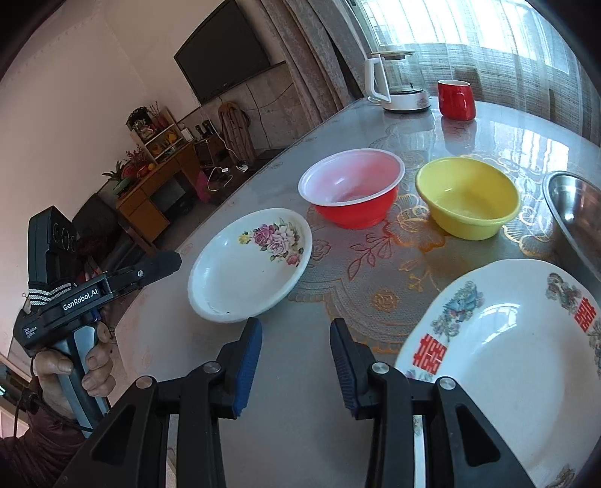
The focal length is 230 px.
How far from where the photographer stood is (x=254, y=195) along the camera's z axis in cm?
39.6

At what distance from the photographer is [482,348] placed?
0.108m

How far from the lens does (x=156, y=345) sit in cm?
24.7

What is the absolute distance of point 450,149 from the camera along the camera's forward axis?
284 mm

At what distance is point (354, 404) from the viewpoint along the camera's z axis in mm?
64

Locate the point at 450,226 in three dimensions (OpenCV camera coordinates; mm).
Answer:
(142, -32, 176)

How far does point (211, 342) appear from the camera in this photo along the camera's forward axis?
221mm

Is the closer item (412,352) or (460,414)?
(460,414)

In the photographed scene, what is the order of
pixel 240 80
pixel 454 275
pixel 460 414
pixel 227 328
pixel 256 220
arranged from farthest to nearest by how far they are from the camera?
1. pixel 240 80
2. pixel 256 220
3. pixel 227 328
4. pixel 454 275
5. pixel 460 414

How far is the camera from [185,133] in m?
2.264

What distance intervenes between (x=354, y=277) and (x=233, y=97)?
1876 millimetres

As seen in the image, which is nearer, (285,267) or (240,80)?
(285,267)

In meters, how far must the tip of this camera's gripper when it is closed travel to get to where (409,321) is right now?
0.094

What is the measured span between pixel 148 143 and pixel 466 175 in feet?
10.298

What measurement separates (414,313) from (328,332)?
7.2 cm

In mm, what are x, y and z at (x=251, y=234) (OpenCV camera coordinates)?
(-54, -34, 281)

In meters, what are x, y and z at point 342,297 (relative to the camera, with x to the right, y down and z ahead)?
(0.042, 0.031, 0.200)

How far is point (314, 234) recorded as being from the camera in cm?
26.8

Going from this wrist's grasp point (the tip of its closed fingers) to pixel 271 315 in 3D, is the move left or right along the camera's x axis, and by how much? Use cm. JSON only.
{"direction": "left", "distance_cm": 2.4}

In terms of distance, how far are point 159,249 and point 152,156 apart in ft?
3.829

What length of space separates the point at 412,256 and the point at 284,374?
0.156m

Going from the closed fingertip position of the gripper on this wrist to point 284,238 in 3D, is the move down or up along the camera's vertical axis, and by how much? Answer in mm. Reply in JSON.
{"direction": "up", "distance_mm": 63}

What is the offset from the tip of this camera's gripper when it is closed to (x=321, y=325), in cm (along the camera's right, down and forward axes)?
(2.1, 1.7, 6.1)

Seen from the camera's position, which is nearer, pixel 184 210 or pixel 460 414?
pixel 460 414

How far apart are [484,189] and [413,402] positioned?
0.263 meters

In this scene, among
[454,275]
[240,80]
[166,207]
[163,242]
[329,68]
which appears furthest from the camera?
[166,207]

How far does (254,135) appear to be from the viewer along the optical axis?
1.644m
